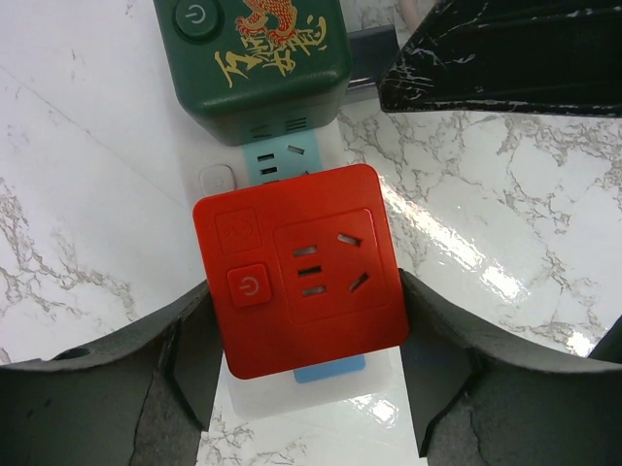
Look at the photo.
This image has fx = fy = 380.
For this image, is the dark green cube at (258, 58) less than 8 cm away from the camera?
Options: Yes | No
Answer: No
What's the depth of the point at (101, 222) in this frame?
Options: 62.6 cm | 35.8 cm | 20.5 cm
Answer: 20.5 cm
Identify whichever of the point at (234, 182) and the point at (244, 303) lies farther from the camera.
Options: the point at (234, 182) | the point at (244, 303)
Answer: the point at (234, 182)
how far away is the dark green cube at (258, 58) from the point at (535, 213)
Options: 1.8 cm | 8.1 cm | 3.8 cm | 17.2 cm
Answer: 17.2 cm
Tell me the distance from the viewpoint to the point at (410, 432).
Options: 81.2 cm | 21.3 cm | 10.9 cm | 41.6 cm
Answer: 21.3 cm
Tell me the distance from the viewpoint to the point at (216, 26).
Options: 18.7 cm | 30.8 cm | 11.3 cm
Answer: 11.3 cm
